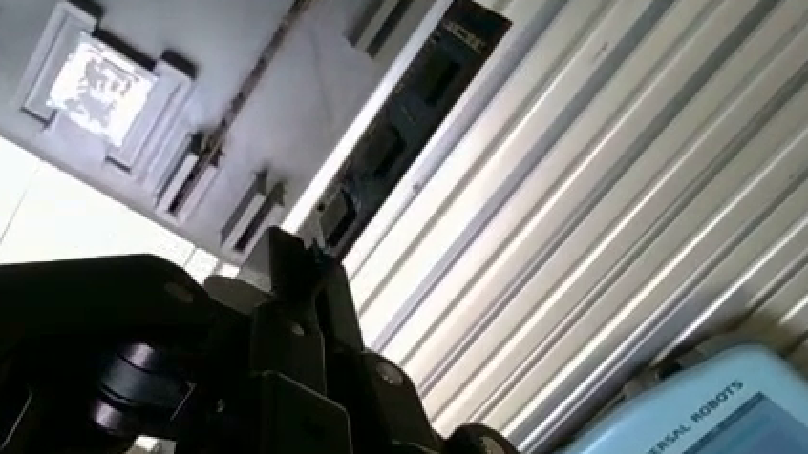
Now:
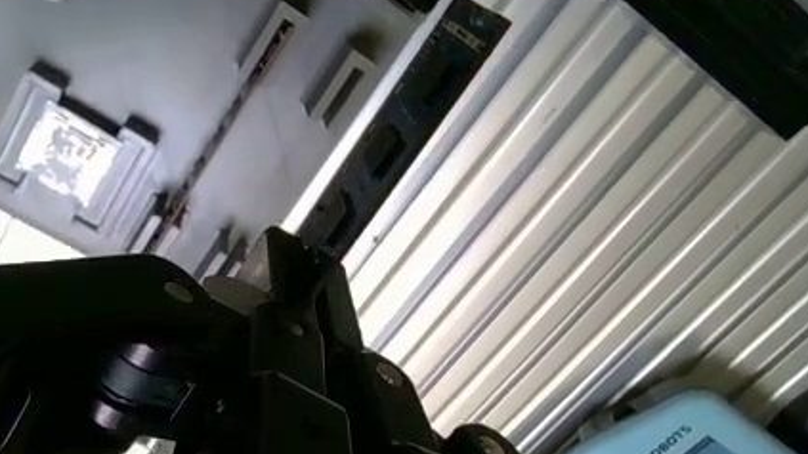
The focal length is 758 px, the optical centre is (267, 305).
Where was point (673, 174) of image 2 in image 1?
[727, 116]
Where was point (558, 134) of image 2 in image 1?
[609, 72]
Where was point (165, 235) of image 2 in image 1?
[201, 175]
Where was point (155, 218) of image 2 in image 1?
[191, 157]
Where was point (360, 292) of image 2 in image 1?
[399, 242]
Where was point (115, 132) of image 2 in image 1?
[151, 66]
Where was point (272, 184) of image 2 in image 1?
[310, 126]
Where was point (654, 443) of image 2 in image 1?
[703, 400]
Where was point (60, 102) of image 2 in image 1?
[93, 33]
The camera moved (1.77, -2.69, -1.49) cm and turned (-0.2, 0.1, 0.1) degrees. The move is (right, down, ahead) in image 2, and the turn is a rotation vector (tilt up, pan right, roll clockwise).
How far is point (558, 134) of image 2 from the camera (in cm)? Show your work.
Same point in image 1: (609, 72)
Lens distortion: small
Corrected for the turn = (609, 72) rotated by (0.2, -0.1, -0.1) degrees = (607, 69)
Parallax in y = 69 - 134 = -65 px
Pixels from centre = 69 - 305 = -236 px
Depth = (focal length * move down - pixels from centre * move ahead) / parallax = (758 * (-2.69) - (-236) * (-1.49)) / (-65) = (-2039.02 - 351.64) / (-65) = -2390.66 / (-65) = 36.8 cm
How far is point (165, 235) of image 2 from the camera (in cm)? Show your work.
Same point in image 1: (201, 175)
Lens distortion: small
Corrected for the turn = (201, 175) rotated by (0.2, -0.1, -0.1) degrees = (199, 172)
Parallax in y = 172 - 235 = -63 px
Pixels from centre = 172 - 305 = -133 px
Depth = (focal length * move down - pixels from centre * move ahead) / parallax = (758 * (-2.69) - (-133) * (-1.49)) / (-63) = (-2039.02 - 198.17) / (-63) = -2237.19 / (-63) = 35.5 cm
